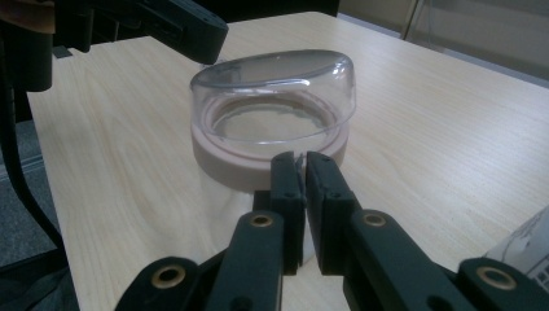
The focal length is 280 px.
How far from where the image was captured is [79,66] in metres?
0.387

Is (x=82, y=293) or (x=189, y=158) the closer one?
(x=82, y=293)

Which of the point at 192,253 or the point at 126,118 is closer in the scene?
the point at 192,253

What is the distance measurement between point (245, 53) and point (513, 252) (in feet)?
1.415

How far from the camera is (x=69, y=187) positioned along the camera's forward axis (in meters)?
0.223

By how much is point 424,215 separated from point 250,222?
196 mm

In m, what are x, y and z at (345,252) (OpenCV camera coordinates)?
(0.018, 0.025, 0.071)

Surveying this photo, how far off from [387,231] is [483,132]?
32.8cm

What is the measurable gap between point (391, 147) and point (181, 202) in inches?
8.07

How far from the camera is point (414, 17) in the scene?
1.596 metres

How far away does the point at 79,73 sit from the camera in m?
0.372

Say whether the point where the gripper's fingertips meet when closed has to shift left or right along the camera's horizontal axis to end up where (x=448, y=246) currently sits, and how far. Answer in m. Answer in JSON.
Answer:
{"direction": "right", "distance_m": 0.114}

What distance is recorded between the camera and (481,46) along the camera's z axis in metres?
1.382

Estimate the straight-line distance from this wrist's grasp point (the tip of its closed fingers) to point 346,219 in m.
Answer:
0.044

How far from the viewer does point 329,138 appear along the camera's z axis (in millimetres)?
116

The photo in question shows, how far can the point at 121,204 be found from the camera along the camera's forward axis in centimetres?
21.3

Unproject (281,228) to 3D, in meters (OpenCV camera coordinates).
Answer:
(0.002, 0.017, 0.064)

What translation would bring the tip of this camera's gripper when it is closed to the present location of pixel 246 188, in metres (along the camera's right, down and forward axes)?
(-0.020, 0.007, 0.001)

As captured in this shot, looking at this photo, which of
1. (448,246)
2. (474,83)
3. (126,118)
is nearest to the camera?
(448,246)

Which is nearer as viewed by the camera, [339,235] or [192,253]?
[339,235]

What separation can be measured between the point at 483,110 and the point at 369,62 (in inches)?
6.85

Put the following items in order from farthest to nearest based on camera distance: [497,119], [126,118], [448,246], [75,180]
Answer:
1. [497,119]
2. [126,118]
3. [75,180]
4. [448,246]

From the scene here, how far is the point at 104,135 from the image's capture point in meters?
0.275

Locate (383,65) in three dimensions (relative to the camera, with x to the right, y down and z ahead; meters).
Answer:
(0.173, -0.142, 0.442)

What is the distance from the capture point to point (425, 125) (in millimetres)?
316

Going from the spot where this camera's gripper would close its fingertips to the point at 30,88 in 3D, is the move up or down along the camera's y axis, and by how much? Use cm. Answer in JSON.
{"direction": "up", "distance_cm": 4.7}

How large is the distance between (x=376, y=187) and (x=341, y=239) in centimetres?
18.0
